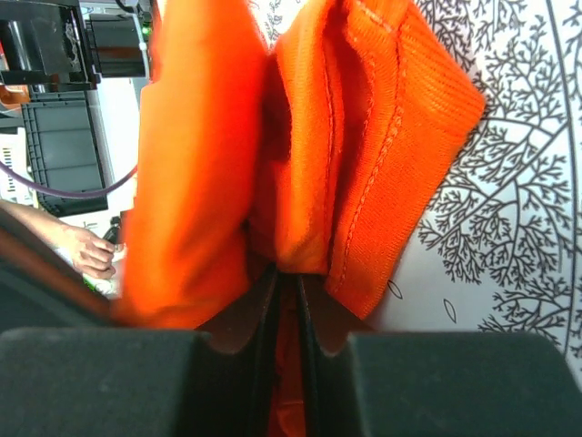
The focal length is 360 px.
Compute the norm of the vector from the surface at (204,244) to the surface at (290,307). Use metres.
0.046 m
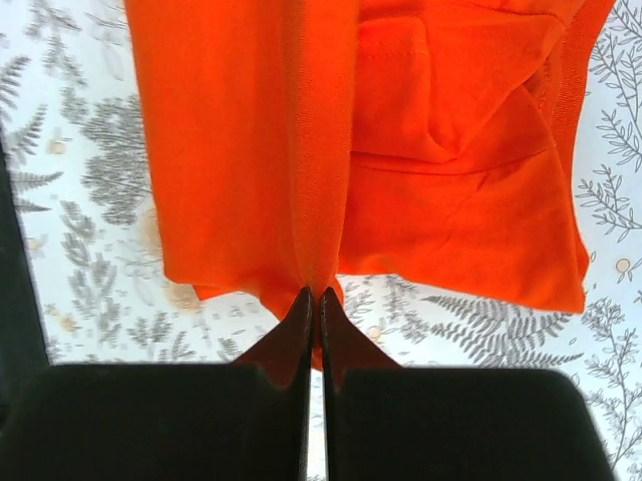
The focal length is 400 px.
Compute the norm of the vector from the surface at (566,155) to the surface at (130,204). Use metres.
0.271 m
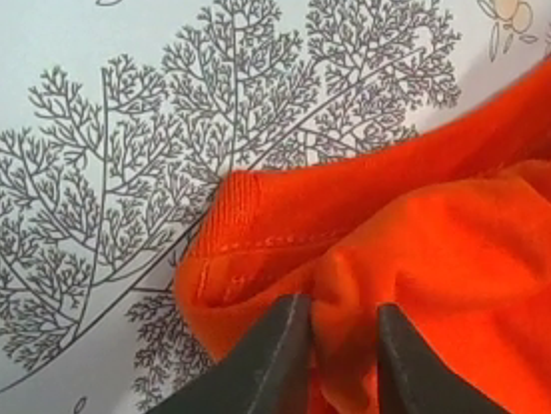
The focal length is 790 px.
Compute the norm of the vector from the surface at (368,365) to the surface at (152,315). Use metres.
0.049 m
